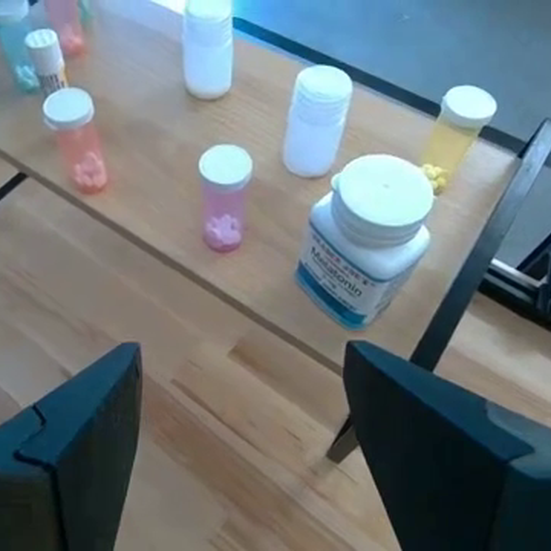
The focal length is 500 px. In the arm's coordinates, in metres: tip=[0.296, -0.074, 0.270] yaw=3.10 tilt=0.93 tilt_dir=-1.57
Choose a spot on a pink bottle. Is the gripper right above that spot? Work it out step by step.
Pink bottle: at (227, 161)
Where the gripper would land: (243, 519)
Gap right in the picture ~ -0.004 m
Gap up in the picture ~ 0.134 m
Picture right, in the arm's axes = (cos(yaw), sin(yaw)) = (cos(3.10), sin(3.10)) = (-0.999, 0.042)
Picture up, in the arm's axes = (-sin(yaw), cos(yaw)) = (-0.042, -0.999)
Move = gap right * picture right + gap up * picture up = -0.004 * (-0.999, 0.042) + 0.134 * (-0.042, -0.999) = (-0.002, -0.134) m
Target = tip + move = (0.296, -0.074) + (-0.002, -0.134) = (0.294, -0.208) m
Length of the move = sqrt((-0.002)**2 + (-0.134)**2) = 0.134 m
Lined up (within 0.02 m)? 0.134 >= 0.02, so no
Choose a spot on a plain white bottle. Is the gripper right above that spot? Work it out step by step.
Plain white bottle: at (205, 37)
Where the gripper would land: (243, 519)
Gap right in the picture ~ -0.015 m
Gap up in the picture ~ 0.255 m
Picture right, in the arm's axes = (cos(yaw), sin(yaw)) = (cos(3.10), sin(3.10)) = (-0.999, 0.042)
Picture up, in the arm's axes = (-sin(yaw), cos(yaw)) = (-0.042, -0.999)
Move = gap right * picture right + gap up * picture up = -0.015 * (-0.999, 0.042) + 0.255 * (-0.042, -0.999) = (0.004, -0.255) m
Target = tip + move = (0.296, -0.074) + (0.004, -0.255) = (0.300, -0.329) m
Length of the move = sqrt(0.004**2 + (-0.255)**2) = 0.255 m
Lined up (within 0.02 m)? 0.255 >= 0.02, so no
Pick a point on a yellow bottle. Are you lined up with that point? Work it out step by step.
Yellow bottle: at (467, 109)
Where the gripper would land: (243, 519)
Gap right in the picture ~ 0.124 m
Gap up in the picture ~ 0.171 m
Picture right, in the arm's axes = (cos(yaw), sin(yaw)) = (cos(3.10), sin(3.10)) = (-0.999, 0.042)
Picture up, in the arm's axes = (-sin(yaw), cos(yaw)) = (-0.042, -0.999)
Move = gap right * picture right + gap up * picture up = 0.124 * (-0.999, 0.042) + 0.171 * (-0.042, -0.999) = (-0.131, -0.166) m
Target = tip + move = (0.296, -0.074) + (-0.131, -0.166) = (0.165, -0.240) m
Length of the move = sqrt((-0.131)**2 + (-0.166)**2) = 0.211 m
Lined up (within 0.02 m)? 0.211 >= 0.02, so no
